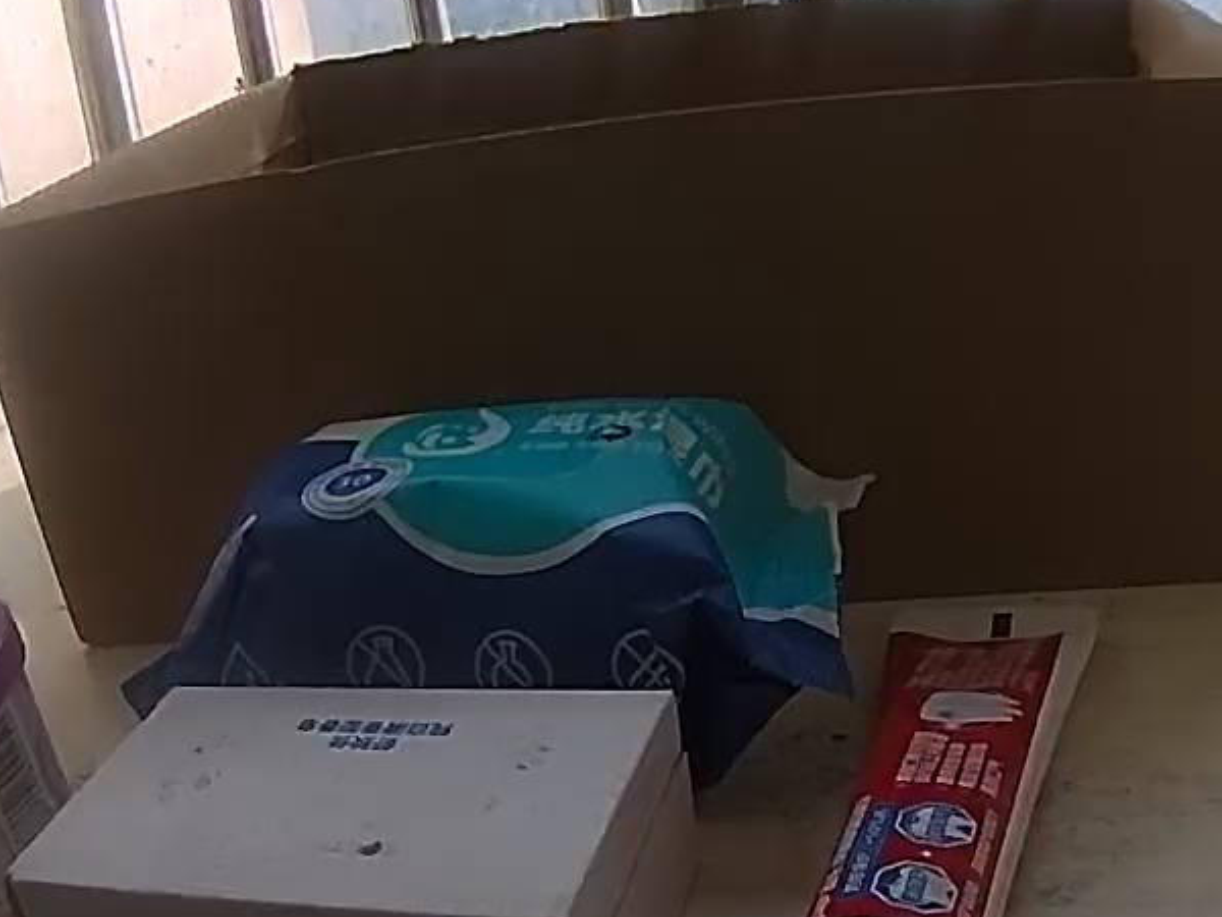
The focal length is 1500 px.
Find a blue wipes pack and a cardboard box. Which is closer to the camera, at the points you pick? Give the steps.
Blue wipes pack: at (524, 545), depth ~ 25.4 cm
Cardboard box: at (988, 241), depth ~ 29.1 cm
Comparison: 25.4 < 29.1
Closer: blue wipes pack
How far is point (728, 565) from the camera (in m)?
0.258
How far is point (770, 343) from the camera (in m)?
0.304
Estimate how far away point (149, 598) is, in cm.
33.9
